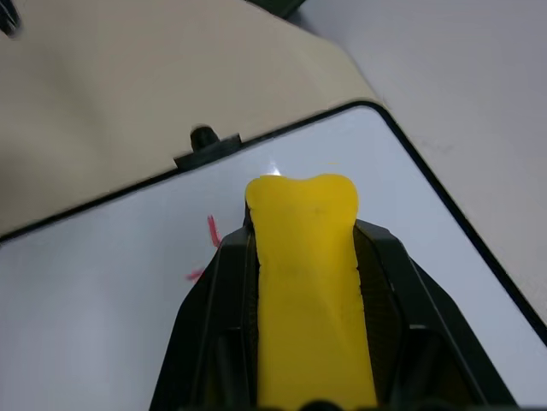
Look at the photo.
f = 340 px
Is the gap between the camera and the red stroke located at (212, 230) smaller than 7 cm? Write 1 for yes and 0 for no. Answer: 0
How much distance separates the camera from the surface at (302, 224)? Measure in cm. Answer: 9.4 cm
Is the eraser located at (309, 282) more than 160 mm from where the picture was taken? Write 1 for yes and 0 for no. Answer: 0
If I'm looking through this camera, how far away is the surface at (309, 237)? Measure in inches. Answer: 3.6 in
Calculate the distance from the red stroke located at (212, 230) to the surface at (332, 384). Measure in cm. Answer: 8.0 cm
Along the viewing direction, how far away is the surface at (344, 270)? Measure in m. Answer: 0.087 m
